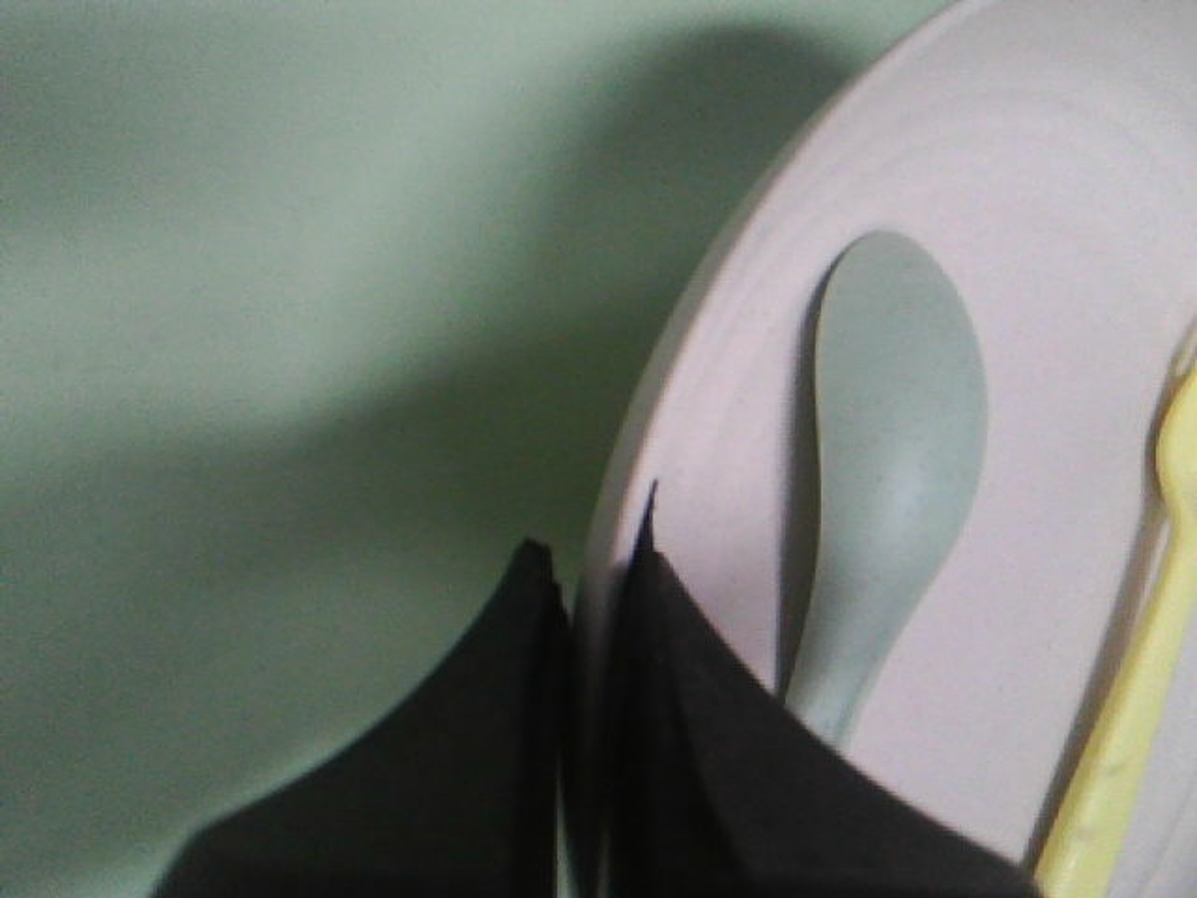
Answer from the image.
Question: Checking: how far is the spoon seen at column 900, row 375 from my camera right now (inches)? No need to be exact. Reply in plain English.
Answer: The range from the camera to the spoon seen at column 900, row 375 is 6 in.

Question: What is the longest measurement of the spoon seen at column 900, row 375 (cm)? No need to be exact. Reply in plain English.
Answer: The real-world length of the spoon seen at column 900, row 375 comes to approximately 8 cm.

